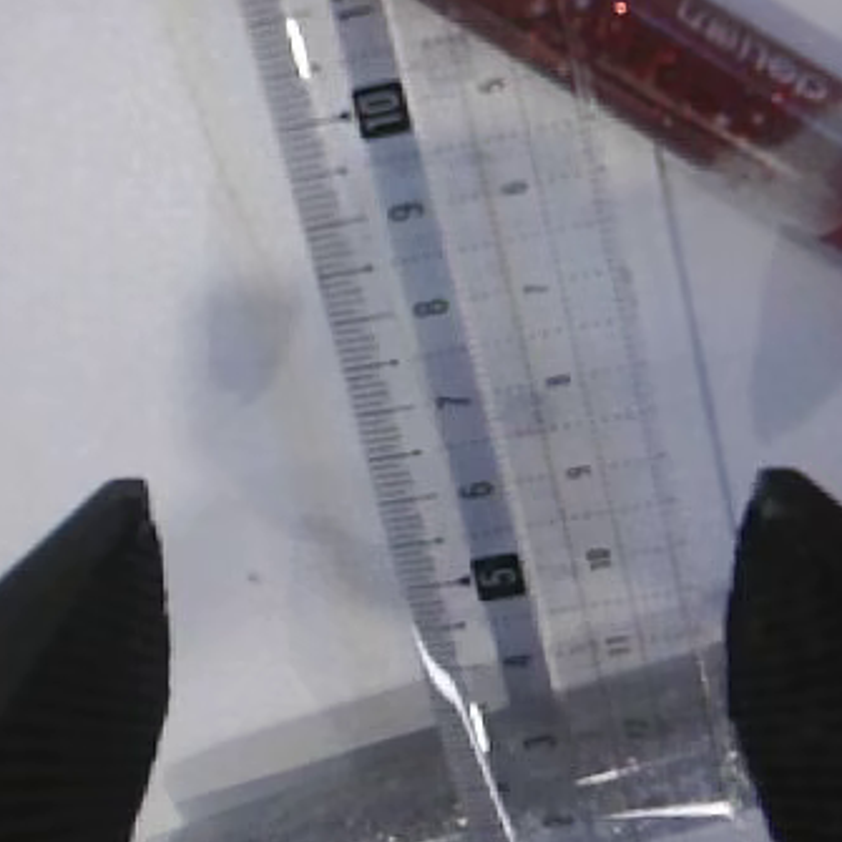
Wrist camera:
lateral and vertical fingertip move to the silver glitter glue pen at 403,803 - Left 0.5 centimeters; down 4.3 centimeters
